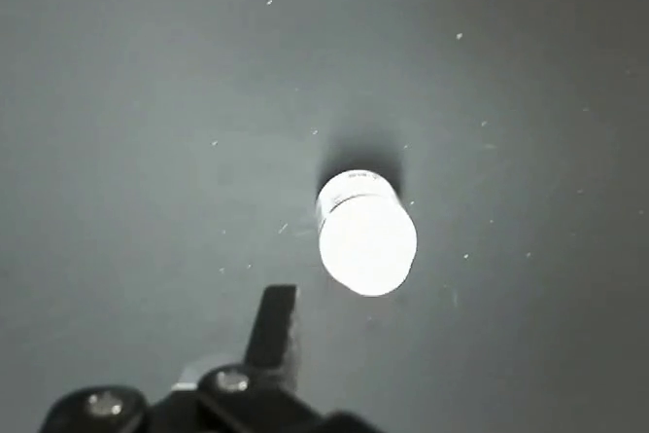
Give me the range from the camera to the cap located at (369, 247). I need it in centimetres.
40.2 centimetres
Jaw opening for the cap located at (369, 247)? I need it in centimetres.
5.5 centimetres
